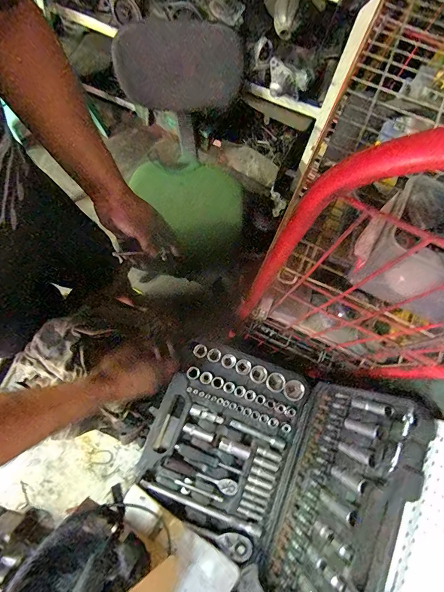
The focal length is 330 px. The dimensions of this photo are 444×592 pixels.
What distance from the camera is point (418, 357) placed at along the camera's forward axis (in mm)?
515

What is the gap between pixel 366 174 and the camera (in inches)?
8.05

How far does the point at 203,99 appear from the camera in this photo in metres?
1.097

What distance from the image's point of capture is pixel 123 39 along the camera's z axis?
1056 mm

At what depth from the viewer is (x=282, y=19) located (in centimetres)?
94.6

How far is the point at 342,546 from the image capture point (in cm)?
49.0

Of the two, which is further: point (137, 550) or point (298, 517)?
point (298, 517)

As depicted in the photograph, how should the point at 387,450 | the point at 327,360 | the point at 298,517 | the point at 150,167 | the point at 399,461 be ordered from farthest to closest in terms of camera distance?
1. the point at 150,167
2. the point at 327,360
3. the point at 298,517
4. the point at 387,450
5. the point at 399,461

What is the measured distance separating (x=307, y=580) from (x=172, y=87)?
4.282ft

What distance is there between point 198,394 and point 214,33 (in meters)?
1.020

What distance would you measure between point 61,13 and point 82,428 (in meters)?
1.218

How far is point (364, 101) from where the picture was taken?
861 millimetres

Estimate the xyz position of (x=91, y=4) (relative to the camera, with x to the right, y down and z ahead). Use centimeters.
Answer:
(-40.0, -89.0, 102.0)

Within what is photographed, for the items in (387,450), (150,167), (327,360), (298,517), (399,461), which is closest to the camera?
(399,461)

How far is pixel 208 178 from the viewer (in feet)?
3.943

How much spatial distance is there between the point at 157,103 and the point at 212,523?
1.205 meters

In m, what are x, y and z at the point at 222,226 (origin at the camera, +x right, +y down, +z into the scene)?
(0.002, -0.250, 1.193)

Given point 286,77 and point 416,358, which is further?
point 286,77

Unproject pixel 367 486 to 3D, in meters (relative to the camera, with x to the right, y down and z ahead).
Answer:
(0.217, 0.285, 0.498)

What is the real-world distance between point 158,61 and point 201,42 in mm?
156

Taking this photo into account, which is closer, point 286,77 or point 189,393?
point 189,393

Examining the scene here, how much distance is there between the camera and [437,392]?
52.7 centimetres

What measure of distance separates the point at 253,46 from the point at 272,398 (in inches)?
37.65
